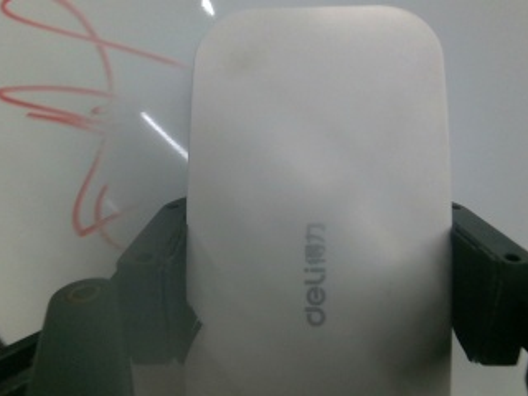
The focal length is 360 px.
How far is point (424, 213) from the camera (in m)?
0.076
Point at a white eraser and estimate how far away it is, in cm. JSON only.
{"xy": [319, 218], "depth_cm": 7.4}
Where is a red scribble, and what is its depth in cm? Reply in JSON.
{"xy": [81, 121], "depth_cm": 11.5}
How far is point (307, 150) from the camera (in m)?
0.076
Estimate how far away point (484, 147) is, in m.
0.117
